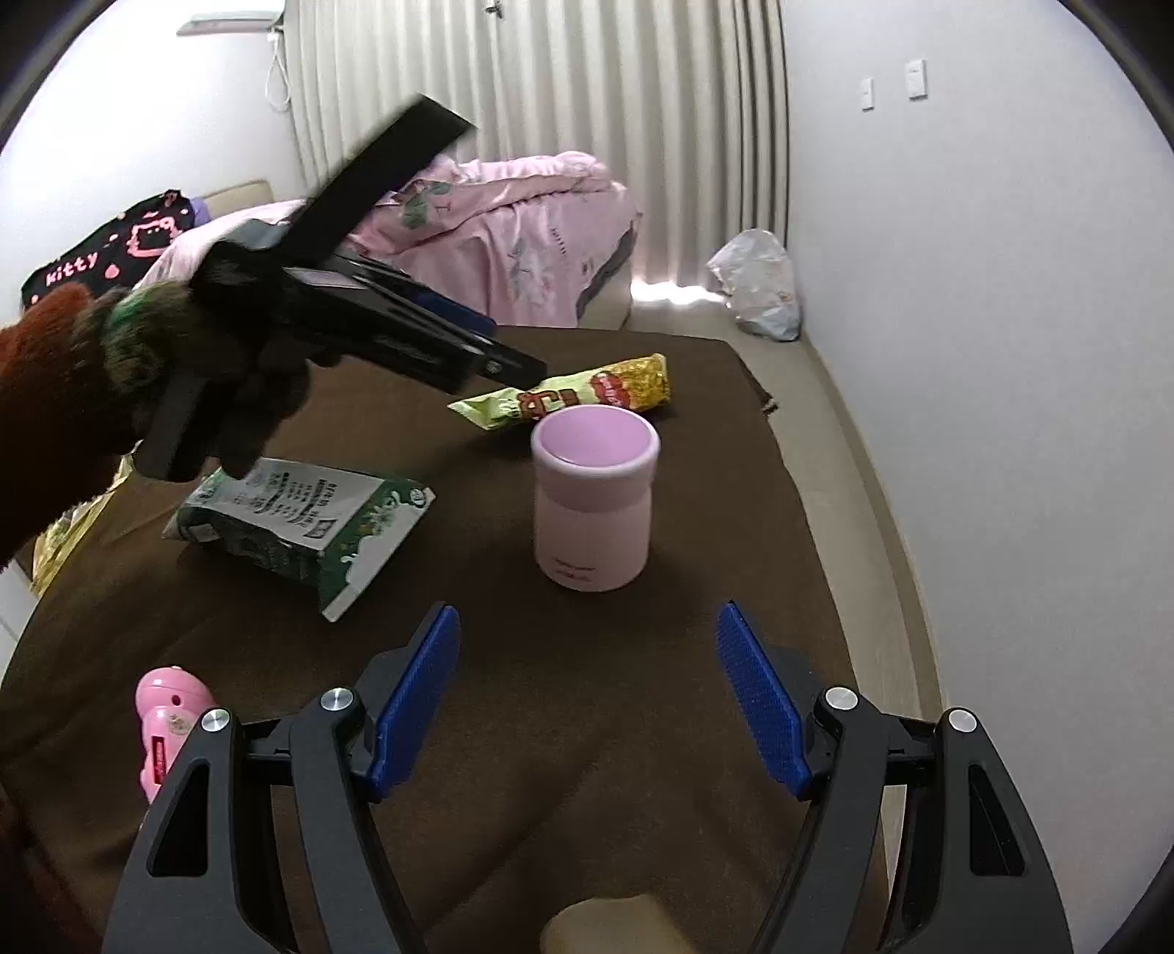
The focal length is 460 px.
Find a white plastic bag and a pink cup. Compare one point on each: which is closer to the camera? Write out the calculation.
White plastic bag: pixel (756, 273), depth ~ 151.2 cm
Pink cup: pixel (596, 455), depth ~ 16.5 cm
Depths: 16.5 < 151.2
Answer: pink cup
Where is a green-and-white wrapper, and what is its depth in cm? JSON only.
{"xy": [323, 528], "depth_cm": 17.7}
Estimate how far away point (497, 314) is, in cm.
55.4
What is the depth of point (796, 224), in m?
1.557
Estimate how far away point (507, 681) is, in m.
0.163
